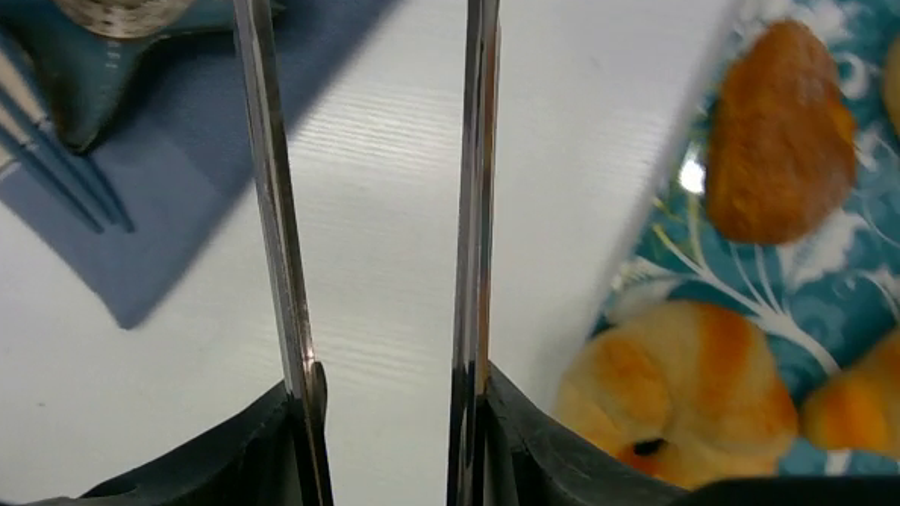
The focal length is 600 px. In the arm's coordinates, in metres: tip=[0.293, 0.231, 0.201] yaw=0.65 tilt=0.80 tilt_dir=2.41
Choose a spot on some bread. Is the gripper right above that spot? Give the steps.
Bread: at (781, 144)
Spot straight below the gripper: (474, 303)
Error right in the picture ≈ 0.136 m
Error up in the picture ≈ 0.071 m
Picture right, in the arm's axes = (cos(yaw), sin(yaw)) = (cos(0.65), sin(0.65)) = (0.796, 0.605)
Picture up, in the arm's axes = (-sin(yaw), cos(yaw)) = (-0.605, 0.796)
Move = error right × picture right + error up × picture up = 0.136 × (0.796, 0.605) + 0.071 × (-0.605, 0.796) = (0.065, 0.139) m
New position = tip + move = (0.293, 0.231) + (0.065, 0.139) = (0.358, 0.370) m
Distance to move = √(0.065² + 0.139²) = 0.153 m
Lined up (within 0.02 m)? 0.153 ≥ 0.02, so no
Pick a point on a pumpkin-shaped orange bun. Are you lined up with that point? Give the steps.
Pumpkin-shaped orange bun: at (679, 384)
Spot straight below the gripper: (474, 303)
Error right in the picture ≈ 0.092 m
Error up in the picture ≈ -0.028 m
Picture right, in the arm's axes = (cos(yaw), sin(yaw)) = (cos(0.65), sin(0.65)) = (0.796, 0.605)
Picture up, in the arm's axes = (-sin(yaw), cos(yaw)) = (-0.605, 0.796)
Move = error right × picture right + error up × picture up = 0.092 × (0.796, 0.605) + (-0.028) × (-0.605, 0.796) = (0.090, 0.033) m
New position = tip + move = (0.293, 0.231) + (0.090, 0.033) = (0.383, 0.264) m
Distance to move = √(0.090² + 0.033²) = 0.096 m
Lined up (within 0.02 m)? 0.096 ≥ 0.02, so no
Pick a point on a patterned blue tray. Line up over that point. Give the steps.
Patterned blue tray: at (825, 293)
Spot straight below the gripper: (474, 303)
Error right in the picture ≈ 0.166 m
Error up in the picture ≈ 0.006 m
Picture right, in the arm's axes = (cos(yaw), sin(yaw)) = (cos(0.65), sin(0.65)) = (0.796, 0.605)
Picture up, in the arm's axes = (-sin(yaw), cos(yaw)) = (-0.605, 0.796)
Move = error right × picture right + error up × picture up = 0.166 × (0.796, 0.605) + 0.006 × (-0.605, 0.796) = (0.129, 0.105) m
New position = tip + move = (0.293, 0.231) + (0.129, 0.105) = (0.422, 0.336) m
Distance to move = √(0.129² + 0.105²) = 0.166 m
Lined up to begin with (within 0.02 m)? 0.166 ≥ 0.02, so no
